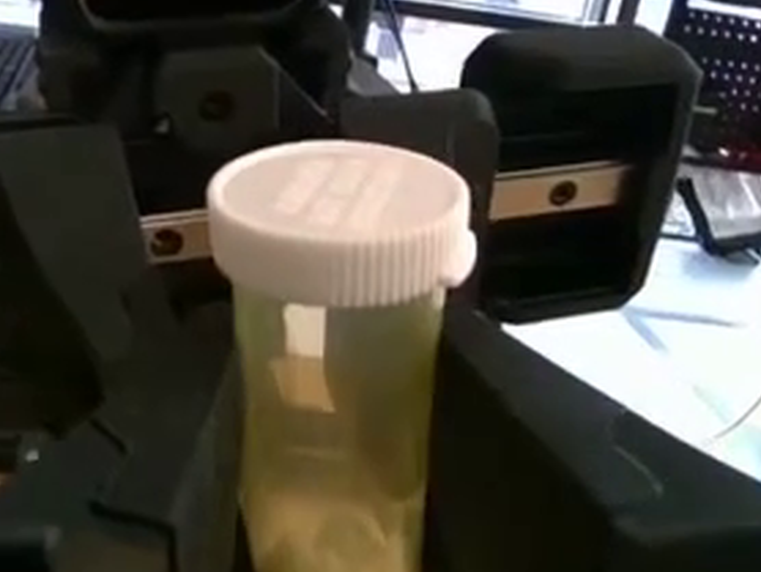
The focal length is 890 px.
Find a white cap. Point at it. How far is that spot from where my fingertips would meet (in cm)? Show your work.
Where the fingertips would meet: pixel (339, 337), depth ≈ 10.9 cm
White cap: pixel (340, 236), depth ≈ 8.7 cm
Ahead = object depth - fingertip depth = 8.7 - 10.9 = -2.2 cm
Right of the fingertips ≈ -0.2 cm
Down from the fingertips ≈ -1.4 cm
Distance = √(ahead² + right² + down²) = √((-2.2)² + (-0.2)² + (-1.4)²) = 2.6 cm
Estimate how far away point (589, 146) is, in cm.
17.5
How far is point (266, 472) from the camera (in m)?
0.097
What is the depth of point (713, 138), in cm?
214.5
